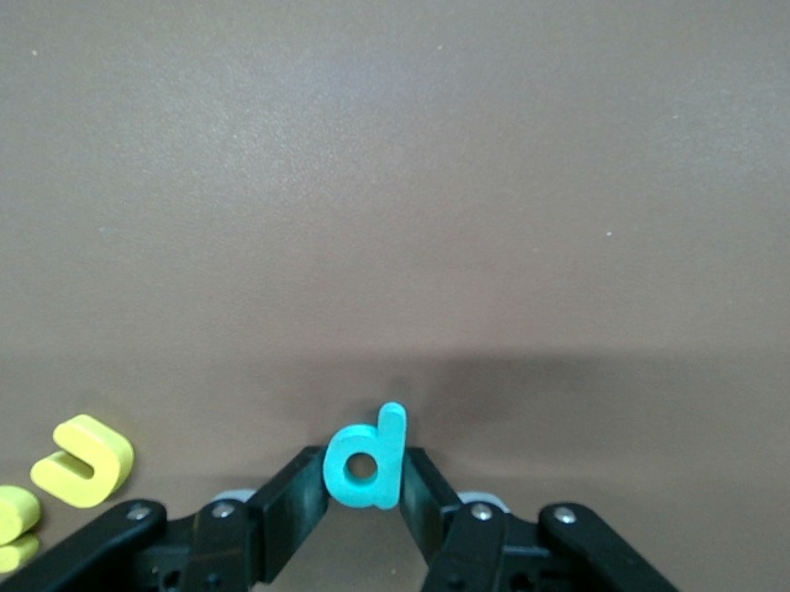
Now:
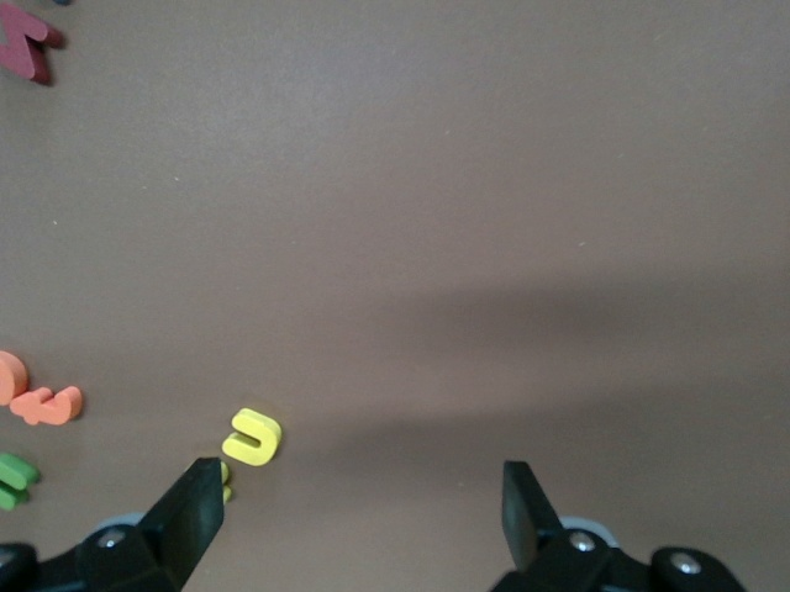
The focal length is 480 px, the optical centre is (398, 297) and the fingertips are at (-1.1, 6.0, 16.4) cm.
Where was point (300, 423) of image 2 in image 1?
[165, 448]
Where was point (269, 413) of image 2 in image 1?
[119, 425]
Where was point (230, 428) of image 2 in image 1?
[52, 444]
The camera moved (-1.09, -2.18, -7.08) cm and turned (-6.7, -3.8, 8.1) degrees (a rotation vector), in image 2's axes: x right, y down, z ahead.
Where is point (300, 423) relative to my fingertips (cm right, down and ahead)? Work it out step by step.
Match in image 1: (165, 448)
Lens distortion: small
With the camera's turn undone = (165, 448) rotated by (6.7, 3.8, -8.1) degrees = (228, 412)
Disparity in x = 228 - 300 = -72 px
Pixels from centre = 228 - 398 = -170 px
Depth = (focal length × move right - pixels from centre × move ahead) / disparity = (480 × (-1.09) - (-170) × (-7.08)) / (-72) = (-523.2 - 1203.6) / (-72) = -1726.8 / (-72) = 24.0 cm
Right of the camera = (x - centre x) × depth / focal length = (300 - 398) × 24.0 / 480 = -4.9 cm
Down from the camera = (y - centre y) × depth / focal length = (423 - 297) × 24.0 / 480 = 6.3 cm
Offset = (right, down, depth) - fingertips = (-4.9, 6.3, 24.0) - (-1.1, 6.0, 16.4) = (-3.8, 0.3, 7.6) cm
Between the fingers? no
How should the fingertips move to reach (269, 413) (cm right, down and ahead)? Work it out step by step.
Match in image 1: (119, 425)
Lens distortion: small
With the camera's turn undone = (119, 425) rotated by (6.7, 3.8, -8.1) degrees = (182, 397)
Disparity in x = 182 - 269 = -87 px
Pixels from centre = 182 - 398 = -216 px
Depth = (focal length × move right - pixels from centre × move ahead) / disparity = (480 × (-1.09) - (-216) × (-7.08)) / (-87) = (-523.2 - 1529.28) / (-87) = -2052.48 / (-87) = 23.6 cm
Right of the camera = (x - centre x) × depth / focal length = (269 - 398) × 23.6 / 480 = -6.3 cm
Down from the camera = (y - centre y) × depth / focal length = (413 - 297) × 23.6 / 480 = 5.7 cm
Offset = (right, down, depth) - fingertips = (-6.3, 5.7, 23.6) - (-1.1, 6.0, 16.4) = (-5.2, -0.3, 7.2) cm
Between the fingers? no
